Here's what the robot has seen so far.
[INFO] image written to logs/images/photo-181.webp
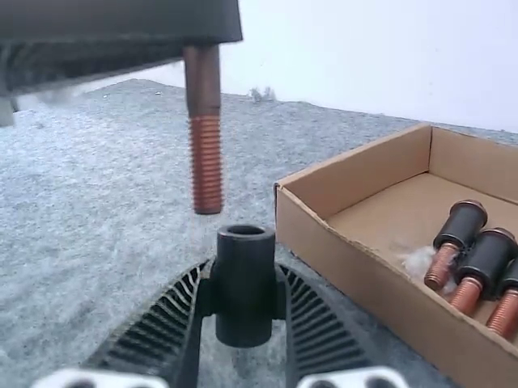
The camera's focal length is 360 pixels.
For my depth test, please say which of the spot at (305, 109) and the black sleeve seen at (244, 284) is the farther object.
the spot at (305, 109)
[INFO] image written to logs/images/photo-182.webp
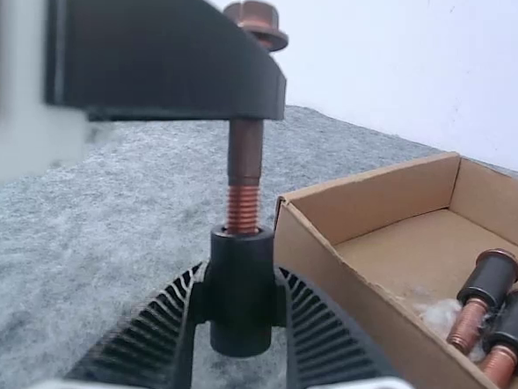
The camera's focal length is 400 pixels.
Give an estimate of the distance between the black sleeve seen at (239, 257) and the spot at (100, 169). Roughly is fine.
233 millimeters
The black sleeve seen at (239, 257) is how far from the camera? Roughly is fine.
112 millimeters
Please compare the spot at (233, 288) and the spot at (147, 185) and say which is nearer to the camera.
the spot at (233, 288)
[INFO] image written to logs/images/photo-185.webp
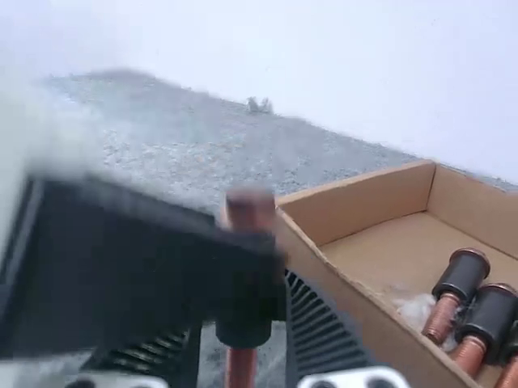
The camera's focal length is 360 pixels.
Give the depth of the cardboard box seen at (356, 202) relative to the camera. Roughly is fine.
247 millimeters
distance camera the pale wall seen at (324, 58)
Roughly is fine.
476 millimeters
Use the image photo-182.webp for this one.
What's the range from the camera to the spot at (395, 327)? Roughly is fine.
148 millimeters
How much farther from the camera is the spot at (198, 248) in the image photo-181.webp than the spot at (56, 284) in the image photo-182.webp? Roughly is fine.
52 millimeters
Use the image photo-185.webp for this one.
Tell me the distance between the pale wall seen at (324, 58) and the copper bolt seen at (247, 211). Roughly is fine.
417 millimeters
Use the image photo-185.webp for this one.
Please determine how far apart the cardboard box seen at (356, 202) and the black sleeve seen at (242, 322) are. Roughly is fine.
156 millimeters
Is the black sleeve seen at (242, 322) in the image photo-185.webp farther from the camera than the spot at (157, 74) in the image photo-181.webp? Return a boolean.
false
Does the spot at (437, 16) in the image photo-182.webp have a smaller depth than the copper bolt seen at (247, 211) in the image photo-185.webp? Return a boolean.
false
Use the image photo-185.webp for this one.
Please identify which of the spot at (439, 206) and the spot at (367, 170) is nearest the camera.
the spot at (439, 206)
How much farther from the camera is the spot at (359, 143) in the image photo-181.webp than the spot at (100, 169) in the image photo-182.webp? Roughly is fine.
91 millimeters
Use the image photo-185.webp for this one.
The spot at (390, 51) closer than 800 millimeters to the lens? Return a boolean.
true
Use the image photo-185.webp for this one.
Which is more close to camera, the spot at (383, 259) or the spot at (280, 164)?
the spot at (383, 259)
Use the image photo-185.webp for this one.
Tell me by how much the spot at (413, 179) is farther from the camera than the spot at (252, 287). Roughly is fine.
174 millimeters
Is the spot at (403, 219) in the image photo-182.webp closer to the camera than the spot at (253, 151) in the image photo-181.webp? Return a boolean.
true
